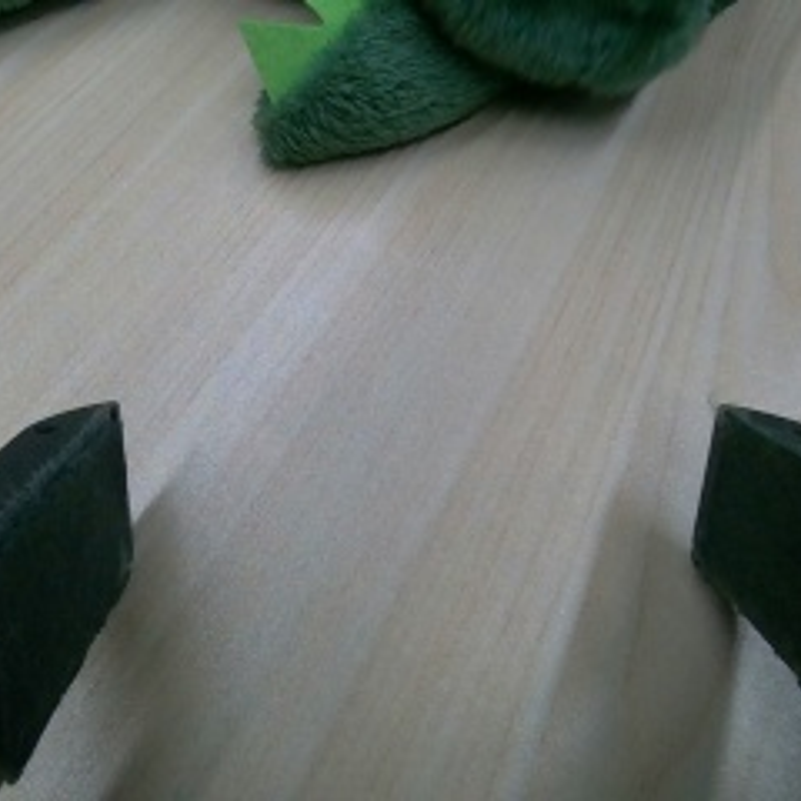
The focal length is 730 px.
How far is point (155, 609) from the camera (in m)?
0.100
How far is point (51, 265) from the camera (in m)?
0.127
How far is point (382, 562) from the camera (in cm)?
10.3
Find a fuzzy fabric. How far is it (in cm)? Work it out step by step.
Pixel: (388, 88)
Edge pixels: (294, 166), (441, 41)
Span in the image = √((441 - 294)² + (166 - 41)²) = 193 px
Real span ≈ 3.5 cm
Distance = focal length · real span / span in the image = 730 · 3.5 / 193 = 13.2 cm
